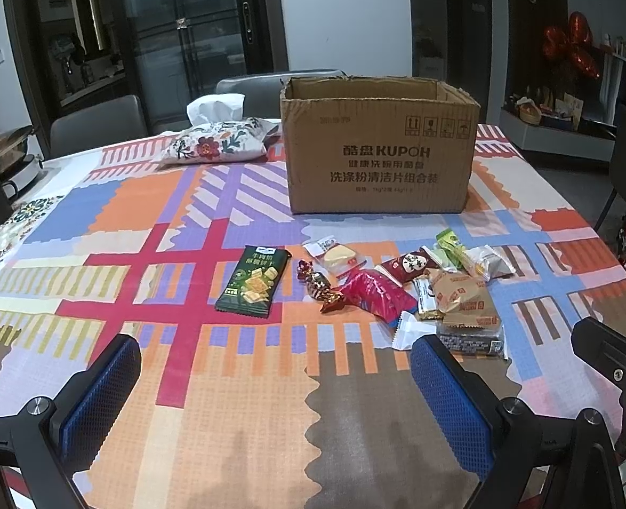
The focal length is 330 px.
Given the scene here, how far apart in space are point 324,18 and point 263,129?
101.7 cm

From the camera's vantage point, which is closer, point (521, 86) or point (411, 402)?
point (411, 402)

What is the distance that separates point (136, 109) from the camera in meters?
0.83

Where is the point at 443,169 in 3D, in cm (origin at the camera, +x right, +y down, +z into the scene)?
(16.1, -10.1, 36.9)

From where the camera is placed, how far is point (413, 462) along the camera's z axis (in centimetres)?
19.0

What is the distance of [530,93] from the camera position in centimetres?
196.6

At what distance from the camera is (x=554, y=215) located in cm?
40.5

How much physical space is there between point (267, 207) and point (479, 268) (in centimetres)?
28.2

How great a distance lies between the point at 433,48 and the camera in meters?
3.00

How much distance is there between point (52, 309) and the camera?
0.977ft

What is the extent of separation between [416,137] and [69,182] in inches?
28.95

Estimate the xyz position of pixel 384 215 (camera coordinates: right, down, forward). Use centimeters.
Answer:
(9.3, -4.9, 41.4)

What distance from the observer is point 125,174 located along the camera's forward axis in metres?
0.58

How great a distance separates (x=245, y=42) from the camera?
1314 millimetres

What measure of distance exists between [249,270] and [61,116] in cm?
215.1

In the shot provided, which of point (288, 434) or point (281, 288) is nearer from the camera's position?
point (288, 434)

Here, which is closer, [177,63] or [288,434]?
[288,434]

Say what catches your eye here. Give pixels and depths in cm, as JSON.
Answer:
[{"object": "flat dark green packet", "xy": [254, 280], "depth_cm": 31.8}, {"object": "table", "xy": [226, 441], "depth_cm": 20.6}, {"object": "open cardboard box", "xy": [378, 156], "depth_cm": 36.2}]
